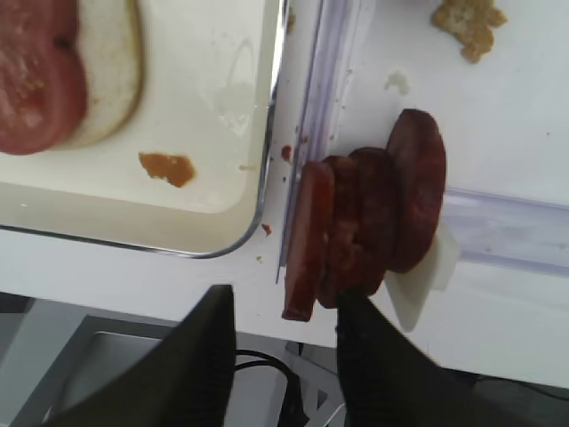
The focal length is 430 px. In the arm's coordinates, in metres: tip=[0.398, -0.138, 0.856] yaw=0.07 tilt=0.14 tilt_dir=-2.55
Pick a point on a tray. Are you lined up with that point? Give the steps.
Tray: pixel (223, 116)
Going straight down, the gripper lands at: (294, 271)
Error right in the picture: about -0.038 m
Error up in the picture: about 0.032 m
Picture right, in the arm's axes = (cos(yaw), sin(yaw)) = (cos(0.07), sin(0.07)) = (0.998, 0.070)
Picture up, in the arm's axes = (-sin(yaw), cos(yaw)) = (-0.070, 0.998)
Move = error right * picture right + error up * picture up = -0.038 * (0.998, 0.070) + 0.032 * (-0.070, 0.998) = (-0.040, 0.029) m
New position = tip + move = (0.398, -0.138) + (-0.040, 0.029) = (0.358, -0.109) m
Distance to move = sqrt((-0.040)^2 + 0.029^2) = 0.049 m
Lined up (within 0.02 m)? 0.049 >= 0.02, so no
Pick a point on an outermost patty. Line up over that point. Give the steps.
Outermost patty: pixel (306, 237)
Going straight down, the gripper lands at: (294, 271)
Error right in the picture: about 0.004 m
Error up in the picture: about 0.012 m
Picture right, in the arm's axes = (cos(yaw), sin(yaw)) = (cos(0.07), sin(0.07)) = (0.998, 0.070)
Picture up, in the arm's axes = (-sin(yaw), cos(yaw)) = (-0.070, 0.998)
Move = error right * picture right + error up * picture up = 0.004 * (0.998, 0.070) + 0.012 * (-0.070, 0.998) = (0.003, 0.012) m
New position = tip + move = (0.398, -0.138) + (0.003, 0.012) = (0.401, -0.126) m
Distance to move = sqrt(0.003^2 + 0.012^2) = 0.012 m
Lined up already (within 0.02 m)? 0.012 < 0.02, so yes
